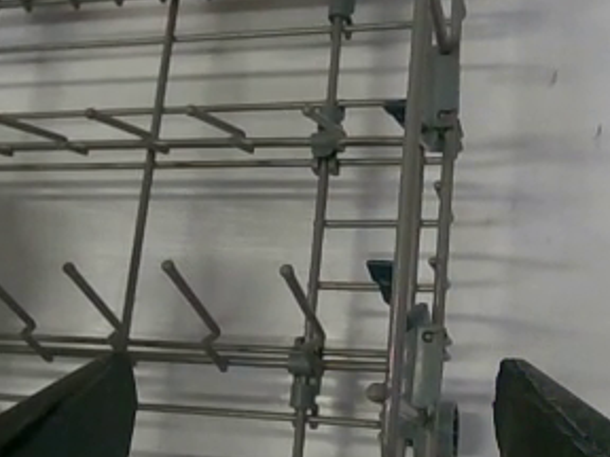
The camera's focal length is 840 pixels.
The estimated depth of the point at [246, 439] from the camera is fifteen inches.
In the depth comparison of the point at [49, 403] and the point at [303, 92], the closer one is the point at [49, 403].
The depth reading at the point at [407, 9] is seventeen inches.
